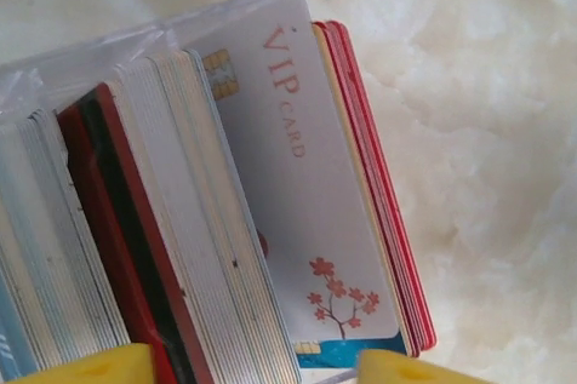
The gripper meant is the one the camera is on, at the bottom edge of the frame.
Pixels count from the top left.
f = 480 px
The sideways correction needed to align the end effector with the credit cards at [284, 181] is 7 millimetres right.
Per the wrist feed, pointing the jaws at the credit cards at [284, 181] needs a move up.
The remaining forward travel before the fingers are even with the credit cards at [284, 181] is 39 millimetres.
